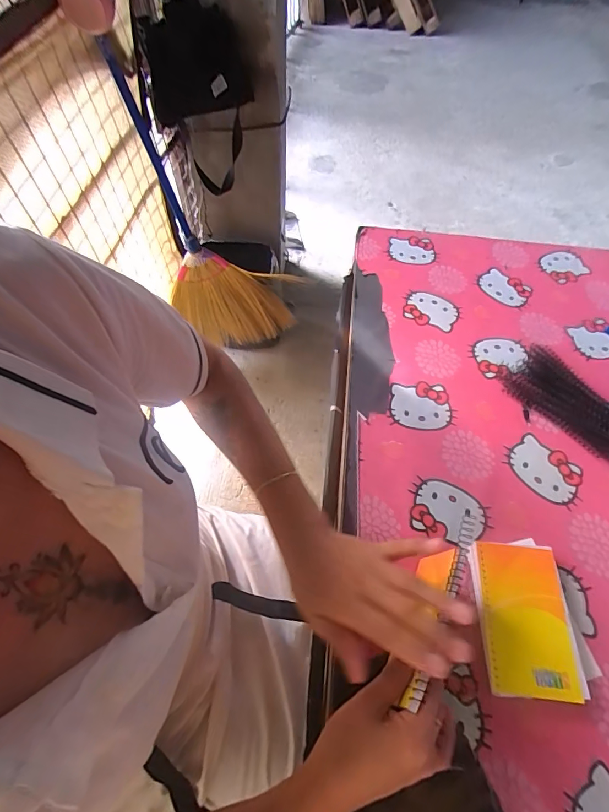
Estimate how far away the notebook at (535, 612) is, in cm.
40.0
